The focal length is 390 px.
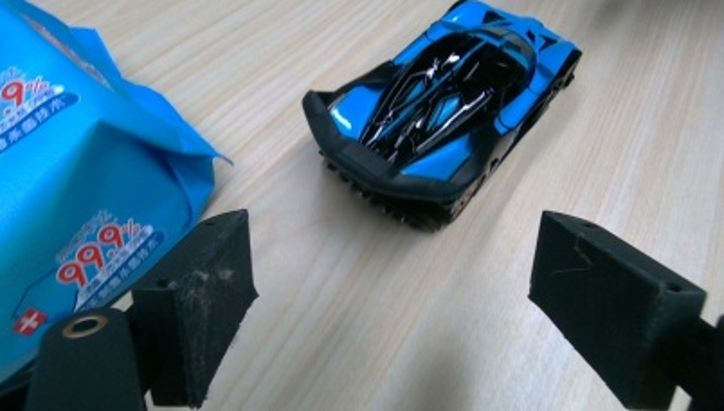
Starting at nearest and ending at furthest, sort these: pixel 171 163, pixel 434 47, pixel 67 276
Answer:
pixel 67 276 < pixel 171 163 < pixel 434 47

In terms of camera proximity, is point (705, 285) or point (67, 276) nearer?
point (67, 276)

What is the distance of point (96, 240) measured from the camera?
11.4 cm

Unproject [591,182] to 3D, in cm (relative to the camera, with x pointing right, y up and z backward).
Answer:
(9.9, 1.0, -16.8)

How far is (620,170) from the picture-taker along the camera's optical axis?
17.2 centimetres

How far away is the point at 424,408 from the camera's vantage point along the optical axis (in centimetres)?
11.9

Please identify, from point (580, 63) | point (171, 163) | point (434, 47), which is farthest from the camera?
point (580, 63)

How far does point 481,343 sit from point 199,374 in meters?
0.093

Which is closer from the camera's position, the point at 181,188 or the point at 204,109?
the point at 181,188

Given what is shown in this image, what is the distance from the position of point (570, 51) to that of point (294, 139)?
5.13 inches

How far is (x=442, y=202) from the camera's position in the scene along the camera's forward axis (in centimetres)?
12.8

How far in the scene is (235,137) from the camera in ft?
0.579

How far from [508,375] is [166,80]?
7.90 inches

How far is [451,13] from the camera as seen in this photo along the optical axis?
0.189 m

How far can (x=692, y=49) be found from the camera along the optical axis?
0.221 metres

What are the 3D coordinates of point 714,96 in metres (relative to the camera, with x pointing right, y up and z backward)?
(0.179, 0.056, -0.200)

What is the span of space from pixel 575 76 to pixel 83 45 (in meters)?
0.234

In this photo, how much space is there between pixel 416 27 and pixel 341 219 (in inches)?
5.31

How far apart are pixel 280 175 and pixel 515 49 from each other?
4.49 inches

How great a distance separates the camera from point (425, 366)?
12.6 cm

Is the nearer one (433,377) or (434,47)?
(433,377)

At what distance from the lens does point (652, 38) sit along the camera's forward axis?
8.89 inches

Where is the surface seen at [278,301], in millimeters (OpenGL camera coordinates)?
(-29, -34, -136)
